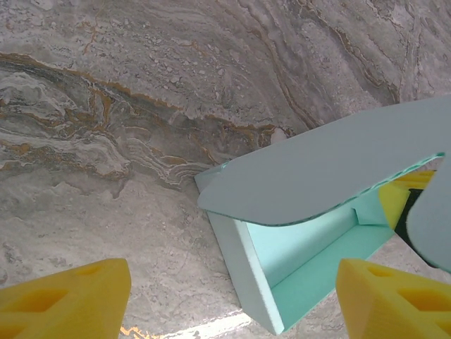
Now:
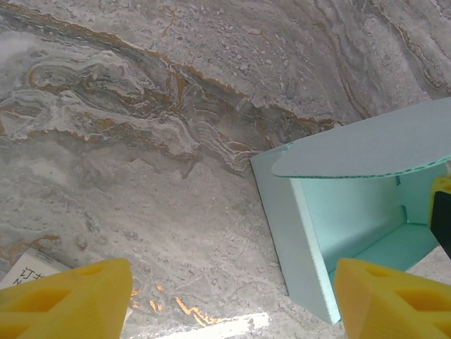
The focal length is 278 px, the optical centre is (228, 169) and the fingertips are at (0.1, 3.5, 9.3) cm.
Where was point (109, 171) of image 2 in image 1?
[29, 198]
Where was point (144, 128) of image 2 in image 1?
[68, 150]
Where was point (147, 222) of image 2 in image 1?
[76, 246]
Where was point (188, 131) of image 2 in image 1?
[117, 149]
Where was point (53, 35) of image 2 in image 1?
out of view
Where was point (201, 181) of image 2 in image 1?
[134, 199]
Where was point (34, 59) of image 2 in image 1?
out of view
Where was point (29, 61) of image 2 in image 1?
out of view
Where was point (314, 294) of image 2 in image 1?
[258, 306]
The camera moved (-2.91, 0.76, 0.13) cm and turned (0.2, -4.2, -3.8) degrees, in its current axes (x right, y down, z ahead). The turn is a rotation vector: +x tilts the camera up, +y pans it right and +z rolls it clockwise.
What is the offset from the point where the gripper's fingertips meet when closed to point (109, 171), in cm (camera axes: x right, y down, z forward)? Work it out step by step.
Same point in image 1: (29, 198)
Lens distortion: small
Without the rotation = (29, 198) rotated by (-0.2, 4.2, 3.8) degrees = (57, 186)
Shift in x = 57 - 109 = -52 px
Pixels from centre = 57 - 228 = -171 px
Depth = (focal length * move right - pixels from centre * move ahead) / shift = (278 * (-2.91) - (-171) * 0.13) / (-52) = (-808.98 - (-22.23)) / (-52) = -786.75 / (-52) = 15.1 cm
Right of the camera = (x - centre x) * depth / focal length = (109 - 228) * 15.1 / 278 = -6.5 cm
Down from the camera = (y - centre y) * depth / focal length = (171 - 169) * 15.1 / 278 = 0.1 cm
Offset = (right, down, depth) - fingertips = (-6.5, 0.1, 15.1) - (0.1, 3.5, 9.3) = (-6.6, -3.4, 5.8) cm
Between the fingers? no
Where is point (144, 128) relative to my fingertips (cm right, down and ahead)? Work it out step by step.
Same point in image 1: (68, 150)
Lens distortion: small
Without the rotation = (68, 150) rotated by (-0.2, 4.2, 3.8) degrees = (96, 142)
Shift in x = 96 - 144 = -48 px
Pixels from centre = 96 - 228 = -132 px
Depth = (focal length * move right - pixels from centre * move ahead) / shift = (278 * (-2.91) - (-132) * 0.13) / (-48) = (-808.98 - (-17.16)) / (-48) = -791.82 / (-48) = 16.5 cm
Right of the camera = (x - centre x) * depth / focal length = (144 - 228) * 16.5 / 278 = -5.0 cm
Down from the camera = (y - centre y) * depth / focal length = (128 - 169) * 16.5 / 278 = -2.4 cm
Offset = (right, down, depth) - fingertips = (-5.0, -2.4, 16.5) - (0.1, 3.5, 9.3) = (-5.1, -5.9, 7.2) cm
Between the fingers? no
